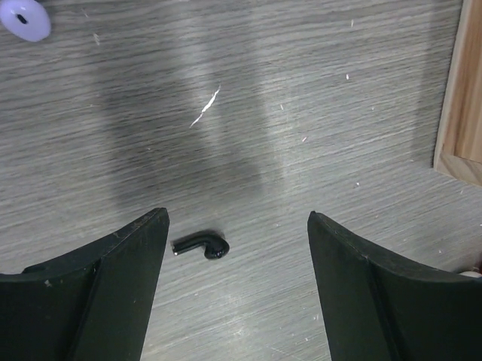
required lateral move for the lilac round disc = Left.
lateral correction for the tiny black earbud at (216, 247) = Left 0.012 m.
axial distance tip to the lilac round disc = 0.034 m.
